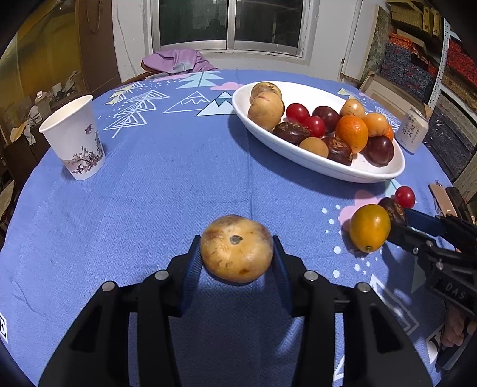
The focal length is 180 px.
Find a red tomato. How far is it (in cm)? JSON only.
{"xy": [297, 112], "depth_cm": 20.8}
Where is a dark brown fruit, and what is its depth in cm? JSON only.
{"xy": [340, 152], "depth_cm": 15.9}
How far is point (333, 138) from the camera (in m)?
0.170
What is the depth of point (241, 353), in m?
0.080
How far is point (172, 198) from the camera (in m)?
0.151
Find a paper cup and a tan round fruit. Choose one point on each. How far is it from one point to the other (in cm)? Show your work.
Paper cup: pixel (83, 159), depth ≈ 14.6 cm
Tan round fruit: pixel (235, 245), depth ≈ 9.8 cm
Gap across the image ≈ 17.9 cm
Depth gap = 14.6 - 9.8 = 4.8 cm
Straight-line distance = √(gap across the image² + depth gap²) = √(17.9² + 4.8²) = 18.5 cm
